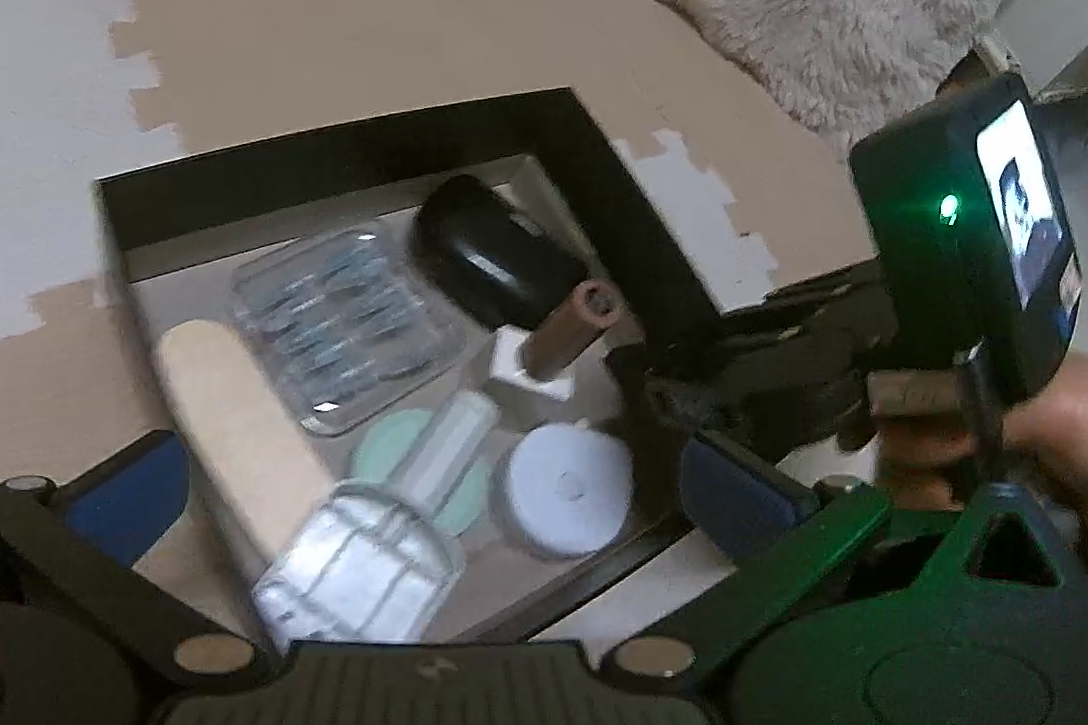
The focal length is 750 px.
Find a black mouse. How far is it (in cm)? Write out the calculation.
Position in the image: (487, 250)
Opposite edges: (454, 302), (526, 214)
Size in pixels = √((526 − 454)² + (302 − 214)²) = 114 px
Actual size ≈ 4.9 cm
Distance from the camera = focal length × actual size / size in pixels = 750 × 4.9 / 114 = 32.2 cm
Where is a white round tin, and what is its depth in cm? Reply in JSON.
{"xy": [567, 490], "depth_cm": 26.7}
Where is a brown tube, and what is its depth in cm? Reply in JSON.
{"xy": [567, 335], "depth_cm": 23.5}
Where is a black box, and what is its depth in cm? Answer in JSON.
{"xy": [647, 215], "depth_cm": 28.9}
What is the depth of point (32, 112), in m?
0.296
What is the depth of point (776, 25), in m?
0.452
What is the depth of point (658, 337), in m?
0.301
